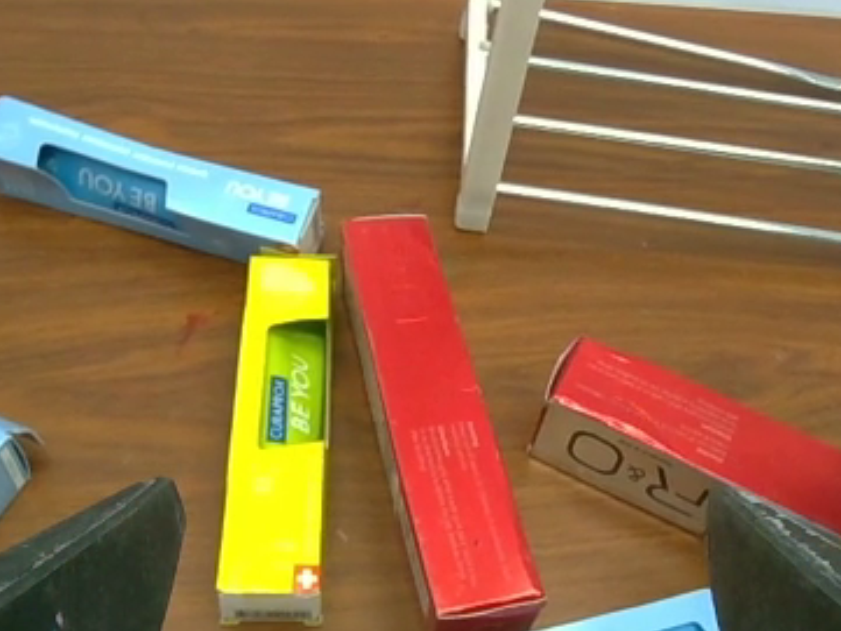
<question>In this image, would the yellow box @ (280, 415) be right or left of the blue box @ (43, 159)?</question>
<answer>Right.</answer>
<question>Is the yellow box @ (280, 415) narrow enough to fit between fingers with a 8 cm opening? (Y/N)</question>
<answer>Y.</answer>
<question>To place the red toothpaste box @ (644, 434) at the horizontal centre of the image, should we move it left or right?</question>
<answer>Left.</answer>
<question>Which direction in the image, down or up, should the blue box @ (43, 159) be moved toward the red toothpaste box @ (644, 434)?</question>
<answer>Down.</answer>
